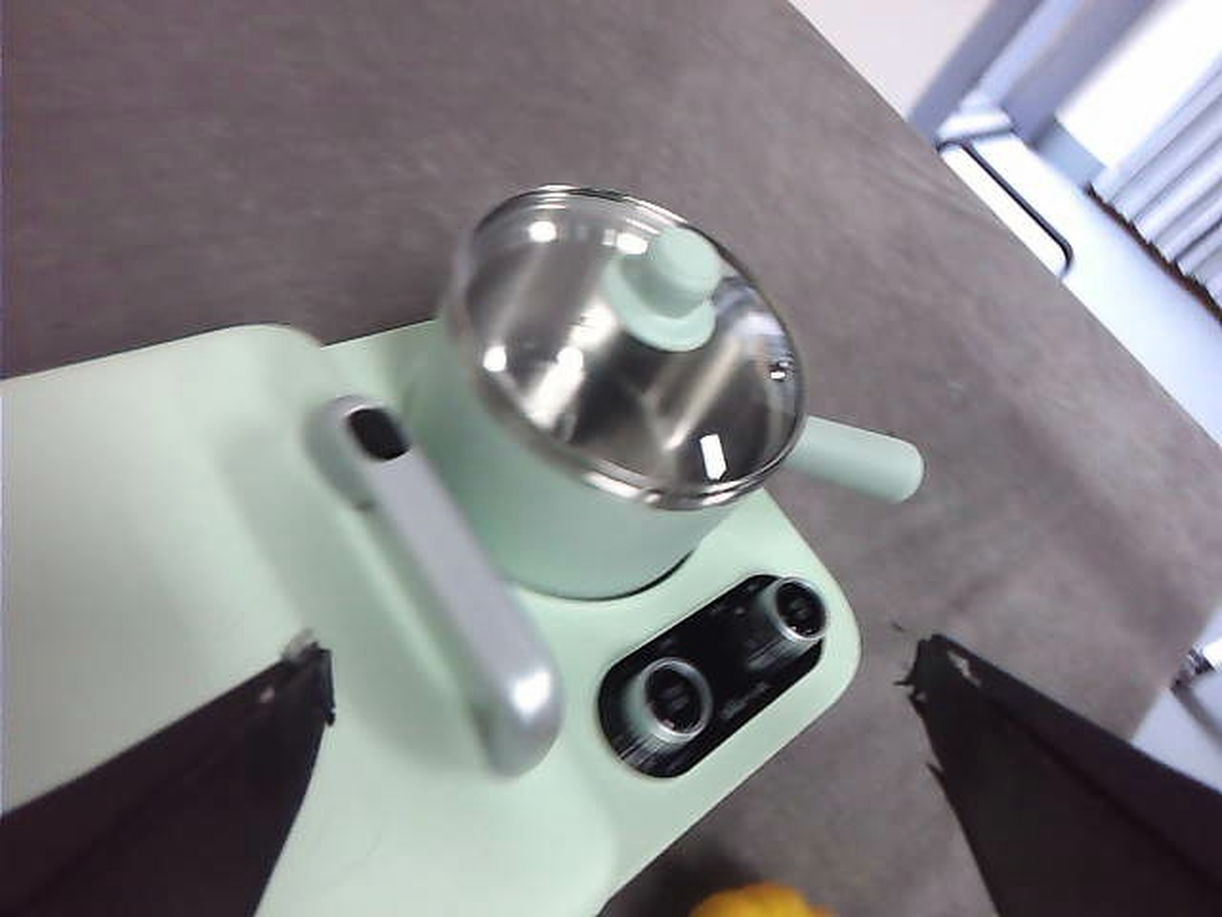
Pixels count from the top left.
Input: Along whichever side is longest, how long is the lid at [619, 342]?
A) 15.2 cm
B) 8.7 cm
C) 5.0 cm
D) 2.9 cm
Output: A
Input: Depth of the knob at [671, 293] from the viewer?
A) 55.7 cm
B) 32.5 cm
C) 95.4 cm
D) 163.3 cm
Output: B
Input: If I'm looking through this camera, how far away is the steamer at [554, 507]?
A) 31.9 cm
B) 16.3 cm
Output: A
